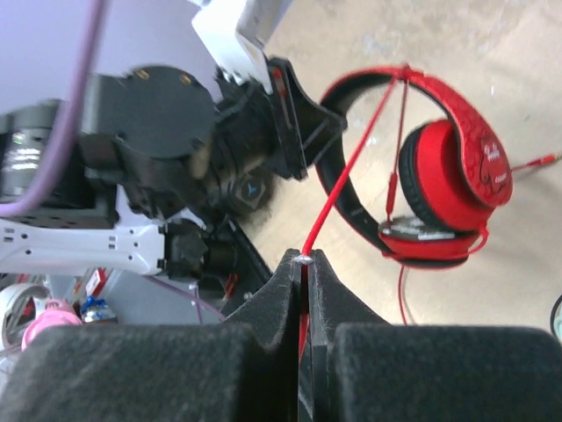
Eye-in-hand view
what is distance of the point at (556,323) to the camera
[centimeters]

Approximately 33.7 centimeters.

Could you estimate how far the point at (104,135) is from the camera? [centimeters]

19.9 centimeters or so.

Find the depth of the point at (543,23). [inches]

Looks like 15.6 inches.

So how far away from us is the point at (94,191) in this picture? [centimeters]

It's 26.1 centimeters away.

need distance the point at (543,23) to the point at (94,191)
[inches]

18.6 inches

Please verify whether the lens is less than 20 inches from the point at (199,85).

yes

